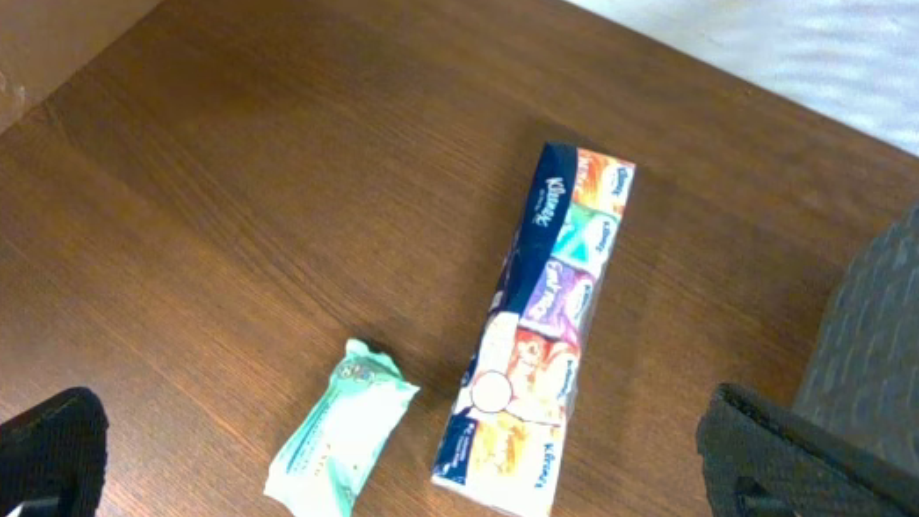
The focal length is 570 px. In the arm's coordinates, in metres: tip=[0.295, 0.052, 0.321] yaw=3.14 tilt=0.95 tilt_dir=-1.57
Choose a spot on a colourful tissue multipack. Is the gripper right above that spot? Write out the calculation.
Colourful tissue multipack: at (506, 426)
Spot straight below the gripper: (425, 500)
Gap right in the image ≈ 0.051 m
Gap up in the image ≈ 0.040 m
Image right, in the arm's axes = (cos(yaw), sin(yaw)) = (cos(3.14), sin(3.14)) = (-1.000, 0.002)
Image up, in the arm's axes = (-sin(yaw), cos(yaw)) = (-0.002, -1.000)
Move = gap right × image right + gap up × image up = 0.051 × (-1.000, 0.002) + 0.040 × (-0.002, -1.000) = (-0.051, -0.040) m
Goal = tip + move = (0.295, 0.052) + (-0.051, -0.040) = (0.244, 0.012) m
Distance to move = √((-0.051)² + (-0.040)²) = 0.065 m
Lined up (within 0.02 m)? 0.065 ≥ 0.02, so no
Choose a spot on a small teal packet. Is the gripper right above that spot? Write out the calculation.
Small teal packet: at (324, 461)
Spot straight below the gripper: (425, 500)
Gap right in the image ≈ -0.064 m
Gap up in the image ≈ 0.021 m
Image right, in the arm's axes = (cos(yaw), sin(yaw)) = (cos(3.14), sin(3.14)) = (-1.000, 0.002)
Image up, in the arm's axes = (-sin(yaw), cos(yaw)) = (-0.002, -1.000)
Move = gap right × image right + gap up × image up = -0.064 × (-1.000, 0.002) + 0.021 × (-0.002, -1.000) = (0.064, -0.021) m
Goal = tip + move = (0.295, 0.052) + (0.064, -0.021) = (0.359, 0.031) m
Distance to move = √(0.064² + (-0.021)²) = 0.067 m
Lined up (within 0.02 m)? 0.067 ≥ 0.02, so no
